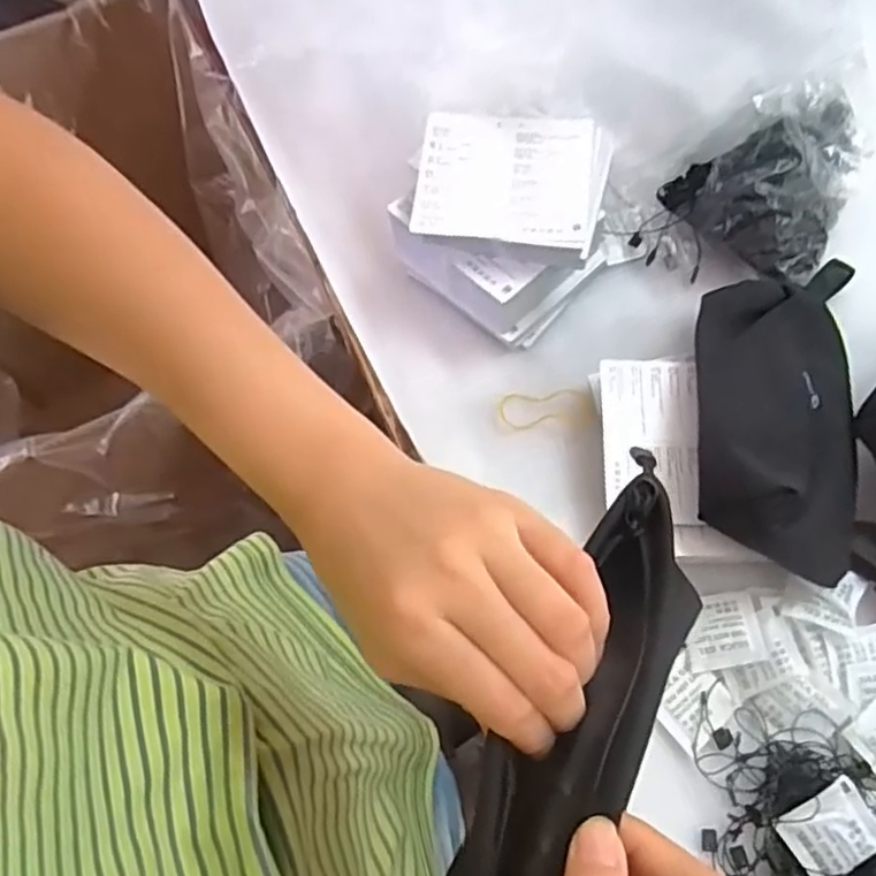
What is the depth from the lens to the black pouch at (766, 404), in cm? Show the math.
Edge pixels: (826, 263), (834, 586)
True size across the view ≈ 17.8 cm
Size in pixels = √((834 − 826)² + (586 − 263)²) = 323 px
Focal length ≈ 740 px
Depth = focal length × true size / size in pixels = 740 × 17.8 / 323 = 40.8 cm
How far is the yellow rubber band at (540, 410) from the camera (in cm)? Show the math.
Edge pixels: (498, 415), (594, 406)
True size across the view ≈ 5.8 cm
Size in pixels = √((594 − 498)² + (415 − 406)²) = 96 px
Depth = focal length × true size / size in pixels = 740 × 5.8 / 96 = 44.7 cm
